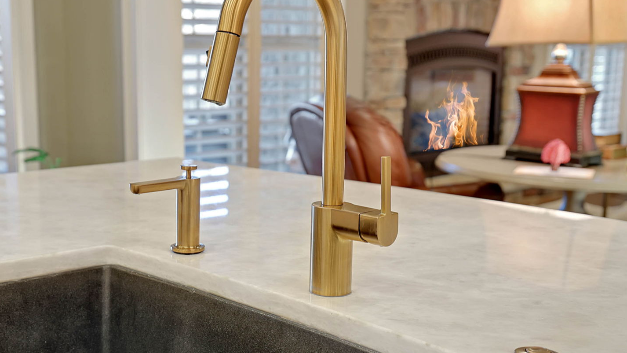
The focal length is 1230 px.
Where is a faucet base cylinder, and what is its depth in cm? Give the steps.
Position in the image: (328, 254)
Edge pixels: (321, 202), (333, 296)
Size in the image = √((333 − 321)² + (296 − 202)²) = 95 px
Real size ≈ 10.7 cm
Distance = focal length × real size / size in the image = 1230 × 10.7 / 95 = 138.5 cm
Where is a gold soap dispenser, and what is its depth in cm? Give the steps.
Position in the image: (183, 207)
Edge pixels: (171, 178), (197, 252)
Size in the image = √((197 − 171)² + (252 − 178)²) = 78 px
Real size ≈ 9.9 cm
Distance = focal length × real size / size in the image = 1230 × 9.9 / 78 = 156.1 cm
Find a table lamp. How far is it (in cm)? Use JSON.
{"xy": [562, 22], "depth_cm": 361.5}
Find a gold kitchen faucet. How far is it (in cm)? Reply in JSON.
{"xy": [332, 202], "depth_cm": 135.9}
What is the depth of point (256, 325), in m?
1.42
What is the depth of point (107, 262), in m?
1.61
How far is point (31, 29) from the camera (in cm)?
437.8
